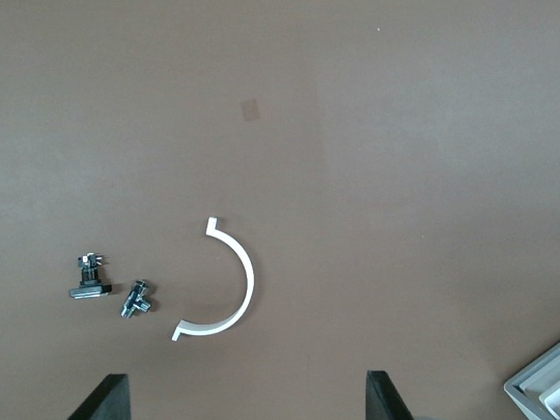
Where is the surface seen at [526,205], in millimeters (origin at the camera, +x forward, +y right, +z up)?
(587, 359, 6)

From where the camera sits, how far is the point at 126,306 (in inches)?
23.03

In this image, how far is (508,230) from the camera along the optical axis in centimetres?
58.9

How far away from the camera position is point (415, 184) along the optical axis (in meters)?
0.59

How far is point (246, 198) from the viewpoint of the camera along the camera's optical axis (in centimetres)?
59.0

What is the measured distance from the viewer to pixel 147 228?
23.35 inches

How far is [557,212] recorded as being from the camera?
0.59 metres

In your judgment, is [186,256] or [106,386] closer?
[106,386]

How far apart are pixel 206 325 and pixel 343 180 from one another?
0.971ft

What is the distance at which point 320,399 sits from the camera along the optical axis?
60.4 cm

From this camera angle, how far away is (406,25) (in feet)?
1.89

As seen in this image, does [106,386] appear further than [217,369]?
No

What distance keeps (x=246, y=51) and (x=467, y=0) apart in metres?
0.32

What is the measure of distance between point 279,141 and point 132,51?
24.7 cm

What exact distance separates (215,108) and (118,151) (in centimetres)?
15.5

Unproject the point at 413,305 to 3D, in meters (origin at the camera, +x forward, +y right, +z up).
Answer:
(0.596, 0.199, -0.143)

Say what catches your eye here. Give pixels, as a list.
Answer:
- white half ring [250,279]
